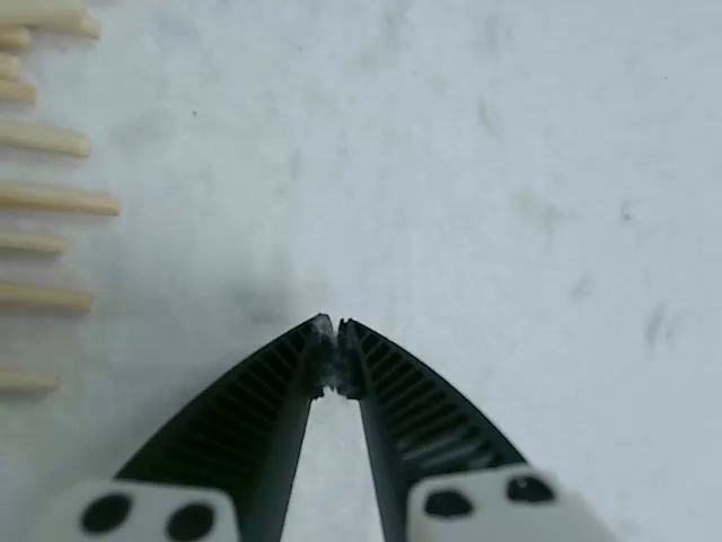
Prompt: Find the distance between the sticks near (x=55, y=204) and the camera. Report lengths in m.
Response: 0.126m.

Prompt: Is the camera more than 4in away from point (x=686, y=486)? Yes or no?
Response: Yes.

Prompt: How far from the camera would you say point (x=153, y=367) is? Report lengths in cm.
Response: 13.2cm.

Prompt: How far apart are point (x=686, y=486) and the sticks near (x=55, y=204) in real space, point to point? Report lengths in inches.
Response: 8.4in.

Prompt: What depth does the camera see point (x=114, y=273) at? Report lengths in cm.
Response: 13.1cm.

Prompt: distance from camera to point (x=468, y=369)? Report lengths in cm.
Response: 15.5cm.

